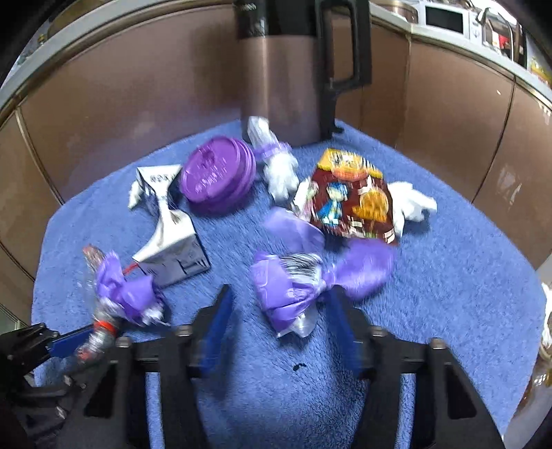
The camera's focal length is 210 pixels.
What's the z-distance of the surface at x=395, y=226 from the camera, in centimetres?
15.6 cm.
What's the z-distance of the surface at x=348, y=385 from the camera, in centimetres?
9.8 cm.
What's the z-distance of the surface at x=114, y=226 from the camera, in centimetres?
20.1 cm.
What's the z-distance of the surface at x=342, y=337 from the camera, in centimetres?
8.4 cm.
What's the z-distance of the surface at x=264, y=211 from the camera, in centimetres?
19.7 cm.
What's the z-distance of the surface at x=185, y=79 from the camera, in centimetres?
28.1 cm.
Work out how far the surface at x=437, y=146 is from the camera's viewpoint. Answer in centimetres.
64.0 cm.
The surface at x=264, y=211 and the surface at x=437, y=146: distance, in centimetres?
86.2 cm.
